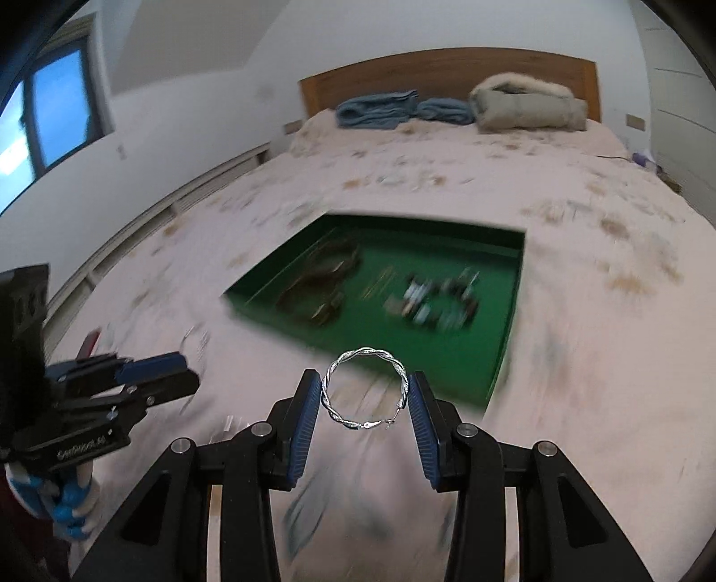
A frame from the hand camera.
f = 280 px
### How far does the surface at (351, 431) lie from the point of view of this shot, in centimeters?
18 cm

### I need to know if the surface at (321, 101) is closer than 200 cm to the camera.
Yes

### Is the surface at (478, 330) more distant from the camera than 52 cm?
No

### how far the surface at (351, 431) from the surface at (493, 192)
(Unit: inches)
18 in

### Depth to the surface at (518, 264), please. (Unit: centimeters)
27 cm

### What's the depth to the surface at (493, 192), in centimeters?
44 cm

